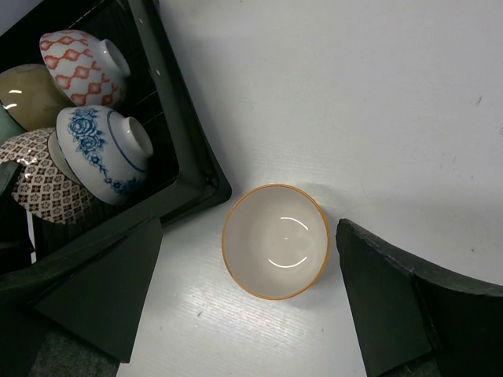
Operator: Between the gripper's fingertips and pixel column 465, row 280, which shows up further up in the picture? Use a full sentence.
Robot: In the picture, the gripper's fingertips appear further up.
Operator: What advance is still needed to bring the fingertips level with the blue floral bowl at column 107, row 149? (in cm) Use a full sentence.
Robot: In the gripper's forward direction, the gap from the tips to the blue floral bowl at column 107, row 149 measures 13.9 cm.
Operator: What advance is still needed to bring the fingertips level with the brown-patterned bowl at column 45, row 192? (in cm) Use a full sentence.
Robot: In the gripper's forward direction, the gap from the tips to the brown-patterned bowl at column 45, row 192 measures 11.0 cm.
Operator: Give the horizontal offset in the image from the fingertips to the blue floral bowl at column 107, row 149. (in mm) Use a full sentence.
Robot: Lining my fingers up with the blue floral bowl at column 107, row 149 takes a sideways move of 144 mm to the left.
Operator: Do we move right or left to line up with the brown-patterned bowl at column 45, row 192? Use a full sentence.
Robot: Compared with the jaws, the brown-patterned bowl at column 45, row 192 is off to the left.
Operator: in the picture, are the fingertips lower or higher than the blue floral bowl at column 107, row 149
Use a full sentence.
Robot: In the picture, the fingertips appear lower than the blue floral bowl at column 107, row 149.
